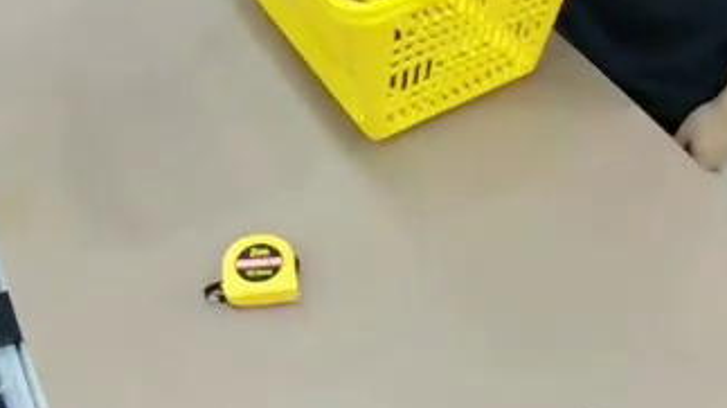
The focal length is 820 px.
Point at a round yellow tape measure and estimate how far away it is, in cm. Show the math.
Pixel: (262, 269)
Endpoints: (221, 271), (298, 271)
Span in the image = 298 - 221 = 77 px
Physical span ≈ 6.1 cm
Distance = focal length · physical span / span in the image = 820 · 6.1 / 77 = 65.0 cm
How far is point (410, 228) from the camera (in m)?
0.683
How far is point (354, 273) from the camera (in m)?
0.660
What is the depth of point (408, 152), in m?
0.733
